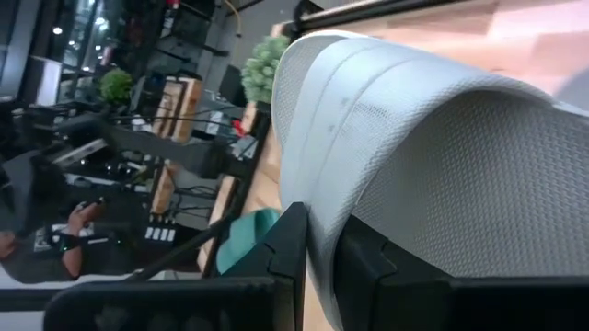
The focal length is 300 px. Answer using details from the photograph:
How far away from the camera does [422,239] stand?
0.137 metres

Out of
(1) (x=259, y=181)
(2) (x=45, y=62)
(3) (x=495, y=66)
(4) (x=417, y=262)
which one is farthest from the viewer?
(2) (x=45, y=62)

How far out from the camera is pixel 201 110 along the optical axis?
172.2cm

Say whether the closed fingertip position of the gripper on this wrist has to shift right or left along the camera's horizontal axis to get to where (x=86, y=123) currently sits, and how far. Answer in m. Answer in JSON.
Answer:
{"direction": "left", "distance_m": 0.225}

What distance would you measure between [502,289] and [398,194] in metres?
0.106

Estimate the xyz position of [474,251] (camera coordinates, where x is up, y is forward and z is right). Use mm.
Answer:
(-37, 125, 77)

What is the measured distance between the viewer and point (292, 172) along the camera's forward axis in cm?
12.4

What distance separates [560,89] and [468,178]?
243mm

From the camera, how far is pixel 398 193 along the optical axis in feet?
0.455

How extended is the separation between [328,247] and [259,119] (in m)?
0.701

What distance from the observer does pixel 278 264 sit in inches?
2.49

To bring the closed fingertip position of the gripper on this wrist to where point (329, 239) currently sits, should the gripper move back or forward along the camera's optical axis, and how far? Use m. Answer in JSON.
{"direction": "back", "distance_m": 0.023}

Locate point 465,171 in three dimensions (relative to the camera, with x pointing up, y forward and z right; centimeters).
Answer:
(-0.3, 12.4, 7.2)

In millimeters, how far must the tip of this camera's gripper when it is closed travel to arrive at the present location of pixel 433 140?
59

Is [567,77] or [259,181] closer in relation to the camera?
[567,77]

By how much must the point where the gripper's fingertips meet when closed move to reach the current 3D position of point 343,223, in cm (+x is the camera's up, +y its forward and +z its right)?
(0.2, -2.6, 0.4)

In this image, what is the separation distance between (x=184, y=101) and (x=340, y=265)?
5.790 feet

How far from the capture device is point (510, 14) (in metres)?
0.327

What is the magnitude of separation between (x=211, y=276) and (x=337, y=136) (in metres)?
0.795

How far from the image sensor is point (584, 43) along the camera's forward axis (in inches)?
10.59

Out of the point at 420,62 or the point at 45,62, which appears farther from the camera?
the point at 45,62

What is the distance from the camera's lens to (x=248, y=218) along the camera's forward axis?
62.3 cm

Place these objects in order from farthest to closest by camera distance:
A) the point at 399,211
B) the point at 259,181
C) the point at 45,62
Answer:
the point at 45,62
the point at 259,181
the point at 399,211

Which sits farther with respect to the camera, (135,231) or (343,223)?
(135,231)

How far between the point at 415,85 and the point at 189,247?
73.8 cm

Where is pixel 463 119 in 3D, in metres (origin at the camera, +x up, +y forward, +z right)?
(0.017, 0.116, 0.067)

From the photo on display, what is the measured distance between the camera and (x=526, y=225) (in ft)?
0.371
